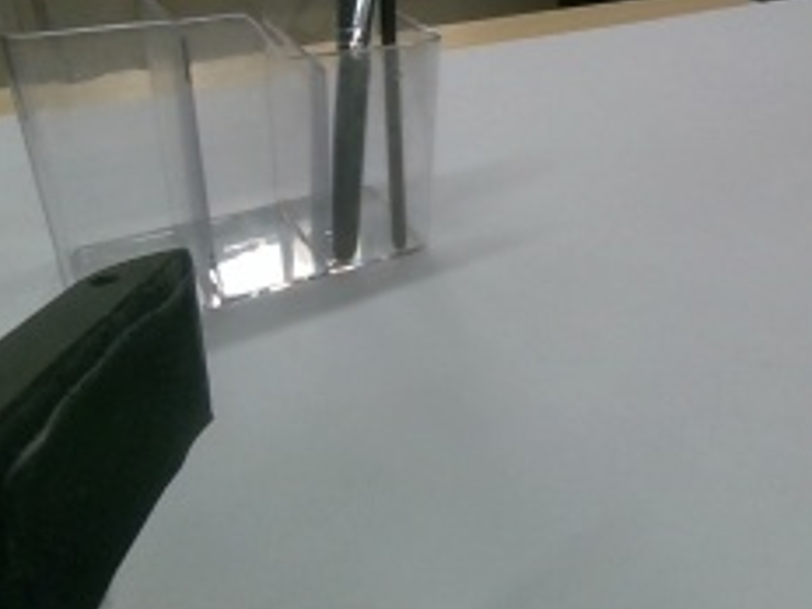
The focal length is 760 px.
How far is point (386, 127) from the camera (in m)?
0.26
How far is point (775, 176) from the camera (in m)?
0.38
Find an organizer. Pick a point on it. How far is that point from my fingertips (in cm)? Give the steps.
Where the fingertips would meet: pixel (553, 271), depth ≈ 11.2 cm
Organizer: pixel (208, 148), depth ≈ 22.5 cm
Ahead = object depth − fingertip depth = 22.5 − 11.2 = 11.3 cm
Right of the fingertips ≈ -9.2 cm
Down from the fingertips ≈ -3.0 cm
Distance = √(ahead² + right² + down²) = √(11.3² + (-9.2)² + (-3.0)²) = 14.9 cm
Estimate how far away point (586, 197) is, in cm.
34.3
